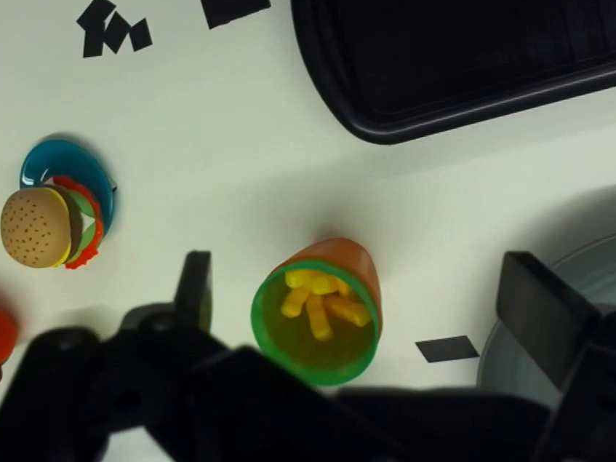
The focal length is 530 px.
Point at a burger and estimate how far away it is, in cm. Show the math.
Pixel: (52, 212)
Endpoints: (0, 222), (103, 222)
Apparent size = 103 − 0 = 103 px
Physical size ≈ 7.8 cm
Depth = focal length × physical size / apparent size = 530 × 7.8 / 103 = 40.1 cm
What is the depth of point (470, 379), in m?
0.390
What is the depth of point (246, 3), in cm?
37.6
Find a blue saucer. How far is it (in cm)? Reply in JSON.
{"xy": [58, 157], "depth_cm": 45.4}
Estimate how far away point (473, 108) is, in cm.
31.7
